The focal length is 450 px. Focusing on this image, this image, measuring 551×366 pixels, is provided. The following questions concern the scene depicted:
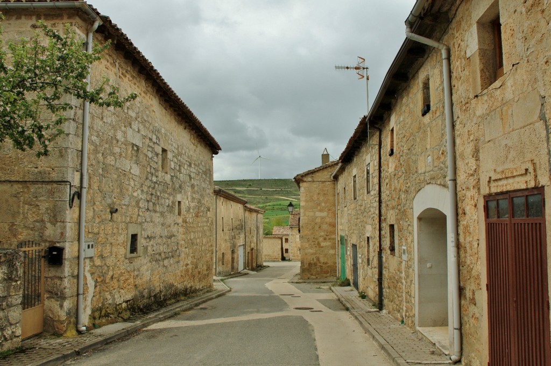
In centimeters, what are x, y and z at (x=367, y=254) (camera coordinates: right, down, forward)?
(279, 216, 1354)

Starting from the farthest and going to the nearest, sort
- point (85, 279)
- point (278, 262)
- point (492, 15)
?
1. point (278, 262)
2. point (85, 279)
3. point (492, 15)

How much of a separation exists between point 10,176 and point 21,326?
2.50 meters

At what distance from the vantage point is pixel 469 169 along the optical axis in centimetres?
542

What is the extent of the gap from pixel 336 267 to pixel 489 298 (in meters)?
18.6

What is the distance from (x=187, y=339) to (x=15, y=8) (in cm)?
660

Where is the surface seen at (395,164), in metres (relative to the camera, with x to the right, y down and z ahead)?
(2.53, -0.40, 9.47)

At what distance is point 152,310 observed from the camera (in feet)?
36.0

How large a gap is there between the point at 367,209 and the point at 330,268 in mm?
10698

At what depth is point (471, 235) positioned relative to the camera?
5402 mm

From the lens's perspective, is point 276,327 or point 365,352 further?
point 276,327

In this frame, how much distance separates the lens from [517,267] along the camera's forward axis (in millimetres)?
4340

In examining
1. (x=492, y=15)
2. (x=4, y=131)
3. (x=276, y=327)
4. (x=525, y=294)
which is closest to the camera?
(x=525, y=294)

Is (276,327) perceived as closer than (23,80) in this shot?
No

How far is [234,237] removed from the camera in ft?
100

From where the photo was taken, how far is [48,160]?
757 cm

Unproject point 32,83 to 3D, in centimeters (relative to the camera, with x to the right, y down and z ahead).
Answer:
(-368, -151, 676)

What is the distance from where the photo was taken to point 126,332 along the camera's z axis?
8.41 m

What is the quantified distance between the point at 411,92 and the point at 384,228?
3.75 metres

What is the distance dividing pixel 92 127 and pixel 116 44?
6.72 ft

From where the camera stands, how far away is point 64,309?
7.42 m

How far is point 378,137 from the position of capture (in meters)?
11.4

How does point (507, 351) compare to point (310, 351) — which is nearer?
point (507, 351)
